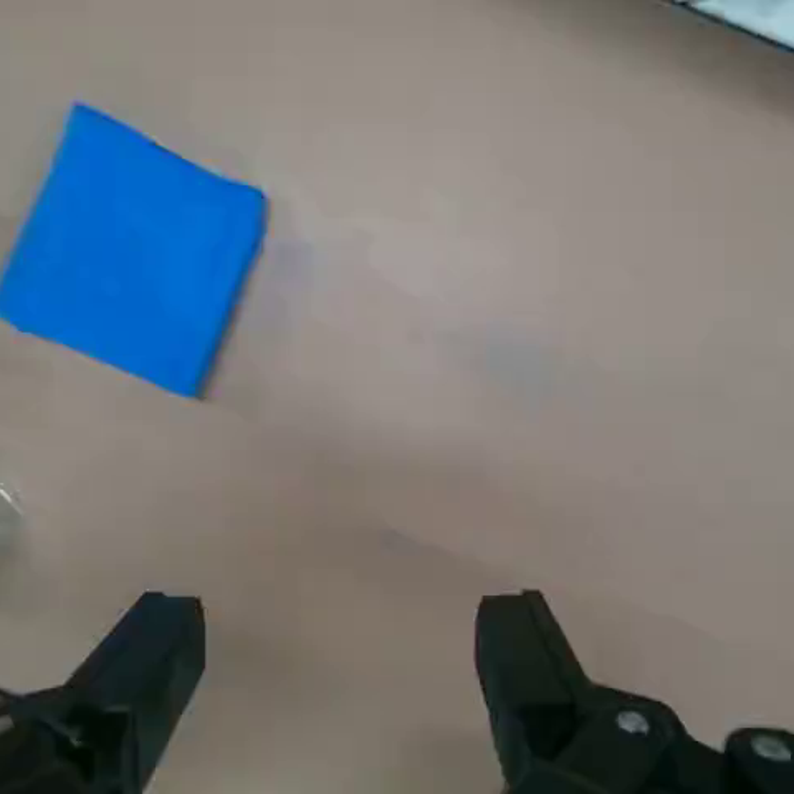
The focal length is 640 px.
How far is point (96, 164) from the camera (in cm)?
50.9
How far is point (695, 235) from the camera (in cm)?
55.4
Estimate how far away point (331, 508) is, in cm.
57.7
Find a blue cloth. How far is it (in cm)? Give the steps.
Position in the image: (136, 248)
Edge pixels: (33, 209), (235, 295)
Span in pixels = √((235 − 33)² + (295 − 209)²) = 220 px
Physical span ≈ 17.3 cm
Distance = focal length × physical span ÷ span in pixels = 640 × 17.3 ÷ 220 = 50.3 cm
